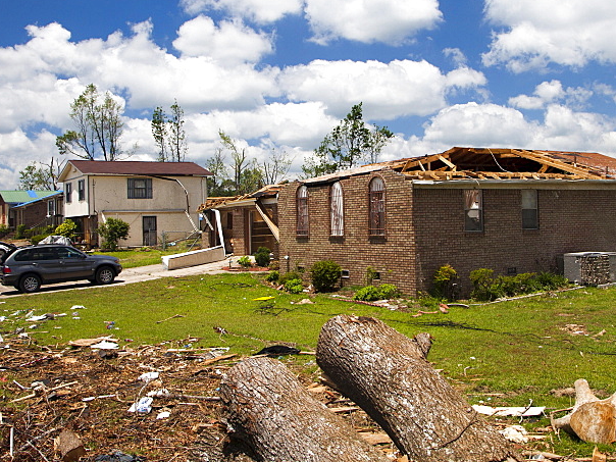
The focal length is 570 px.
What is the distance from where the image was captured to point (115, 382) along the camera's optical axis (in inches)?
328

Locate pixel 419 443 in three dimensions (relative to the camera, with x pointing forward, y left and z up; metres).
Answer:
(4.15, -0.82, -1.54)

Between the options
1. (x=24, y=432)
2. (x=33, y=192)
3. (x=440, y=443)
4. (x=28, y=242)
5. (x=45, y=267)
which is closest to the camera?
(x=440, y=443)

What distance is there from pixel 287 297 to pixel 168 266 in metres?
9.68

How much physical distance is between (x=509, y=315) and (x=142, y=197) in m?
30.0

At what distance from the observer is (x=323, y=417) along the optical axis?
4.36 metres

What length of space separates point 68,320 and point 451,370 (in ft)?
31.1

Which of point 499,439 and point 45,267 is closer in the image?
point 499,439

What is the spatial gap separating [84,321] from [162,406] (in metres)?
7.19

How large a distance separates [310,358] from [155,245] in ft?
99.9

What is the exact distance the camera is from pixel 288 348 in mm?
9570

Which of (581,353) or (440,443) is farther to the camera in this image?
(581,353)

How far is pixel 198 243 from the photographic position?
104 ft

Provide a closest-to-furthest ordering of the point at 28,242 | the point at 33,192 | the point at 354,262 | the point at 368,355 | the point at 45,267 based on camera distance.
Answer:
the point at 368,355 → the point at 354,262 → the point at 45,267 → the point at 28,242 → the point at 33,192

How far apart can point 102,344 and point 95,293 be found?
28.2ft

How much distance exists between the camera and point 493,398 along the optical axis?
6.74m

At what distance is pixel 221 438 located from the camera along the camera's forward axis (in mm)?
4824

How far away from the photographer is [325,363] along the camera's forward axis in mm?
5232

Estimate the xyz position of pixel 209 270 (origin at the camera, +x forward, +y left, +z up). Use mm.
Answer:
(23362, 3852, -1569)

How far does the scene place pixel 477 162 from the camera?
17.7 m

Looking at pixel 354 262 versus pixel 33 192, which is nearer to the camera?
pixel 354 262

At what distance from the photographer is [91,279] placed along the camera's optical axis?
21.3 m

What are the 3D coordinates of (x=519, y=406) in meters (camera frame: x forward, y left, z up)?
(6.36, -2.40, -1.99)
